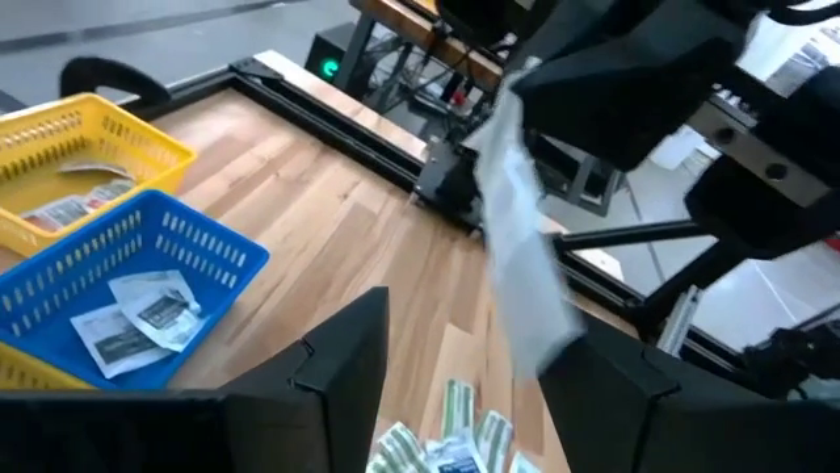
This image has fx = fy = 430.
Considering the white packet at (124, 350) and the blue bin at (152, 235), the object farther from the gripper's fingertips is the blue bin.
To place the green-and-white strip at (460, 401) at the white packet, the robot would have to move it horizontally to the left in the image.
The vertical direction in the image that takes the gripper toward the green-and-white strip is down.
